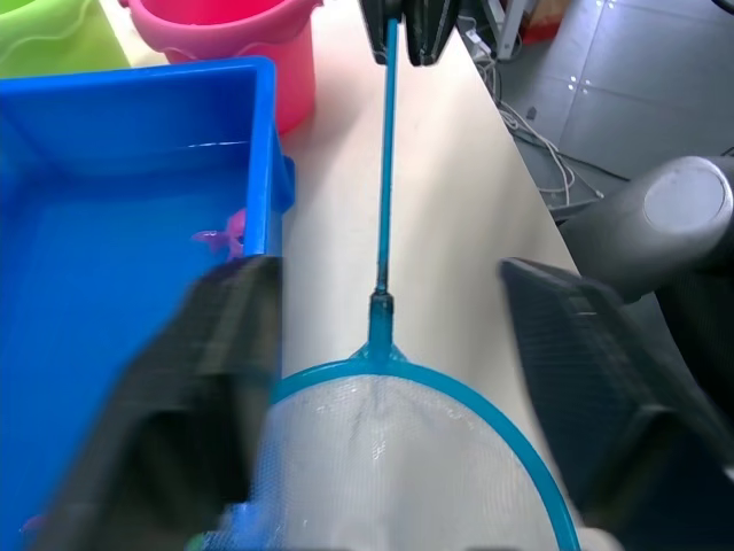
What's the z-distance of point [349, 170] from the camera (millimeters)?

approx. 298 mm

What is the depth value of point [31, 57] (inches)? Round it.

approx. 10 in

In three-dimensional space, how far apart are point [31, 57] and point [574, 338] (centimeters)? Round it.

approx. 33 cm

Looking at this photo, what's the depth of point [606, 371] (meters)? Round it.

approx. 0.06 m

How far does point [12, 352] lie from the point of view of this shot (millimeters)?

approx. 233 mm

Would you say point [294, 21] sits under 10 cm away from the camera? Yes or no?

no

